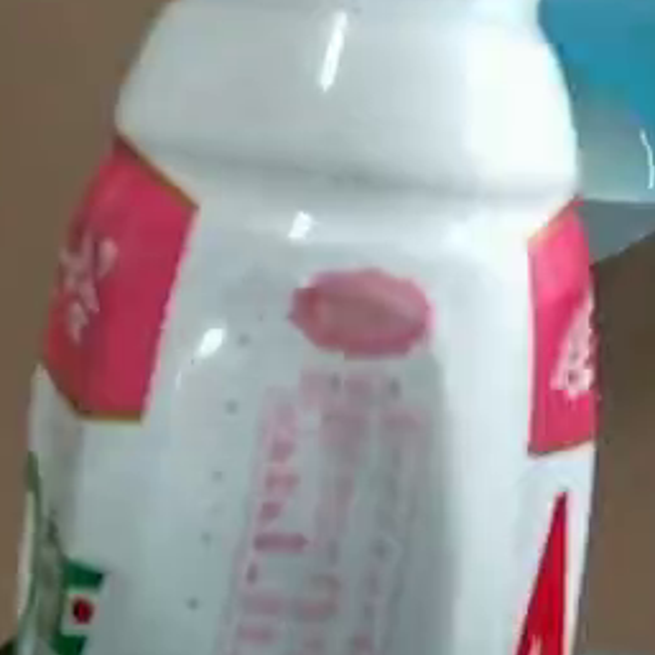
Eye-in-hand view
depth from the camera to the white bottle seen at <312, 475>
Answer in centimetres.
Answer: 8.5 cm
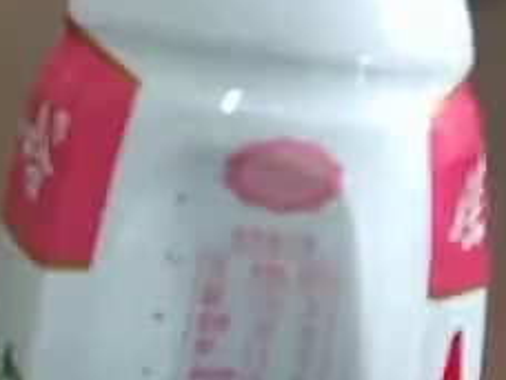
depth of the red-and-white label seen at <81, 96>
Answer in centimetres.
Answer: 8.7 cm
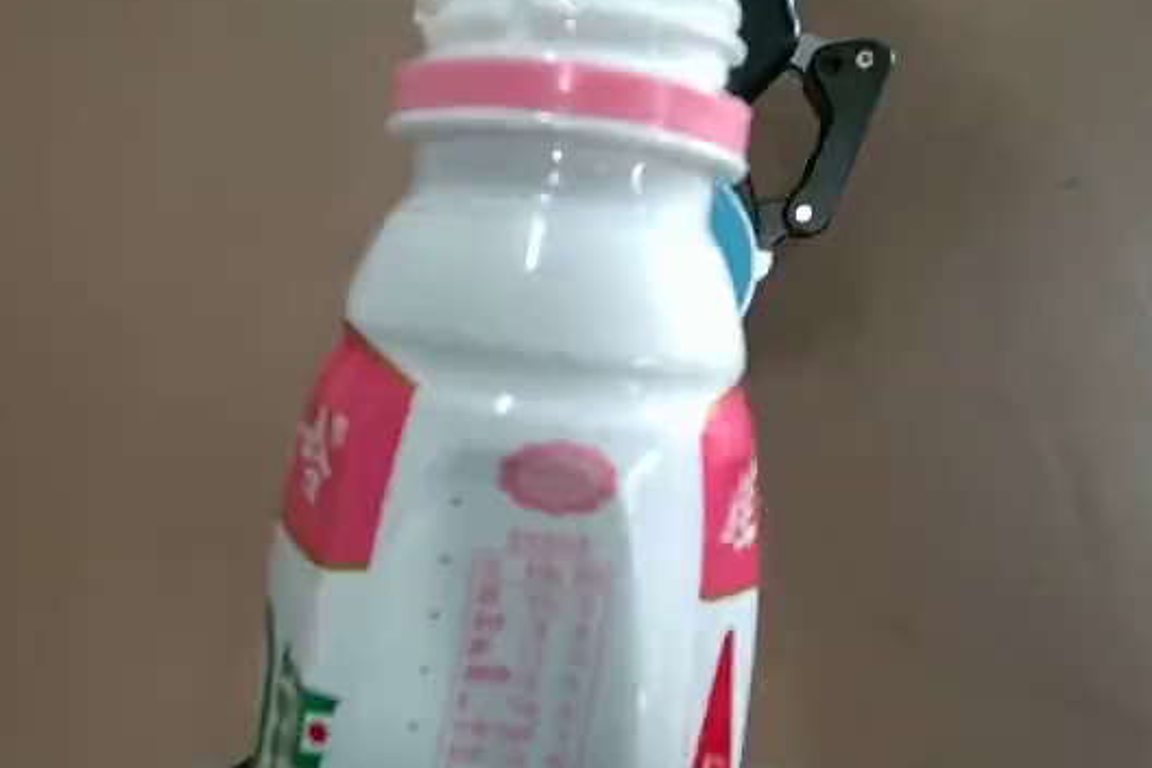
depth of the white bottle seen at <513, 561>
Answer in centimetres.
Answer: 8.4 cm
